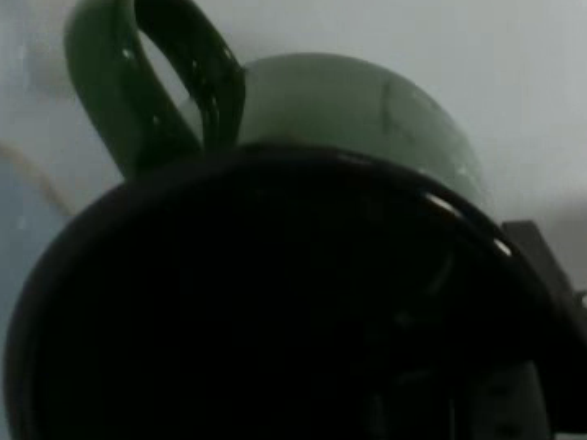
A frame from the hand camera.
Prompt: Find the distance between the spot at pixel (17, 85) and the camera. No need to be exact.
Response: 32cm or so.

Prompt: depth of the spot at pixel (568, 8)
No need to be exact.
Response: Looks like 31cm.

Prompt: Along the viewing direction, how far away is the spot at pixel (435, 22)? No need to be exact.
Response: Depth: 31cm.

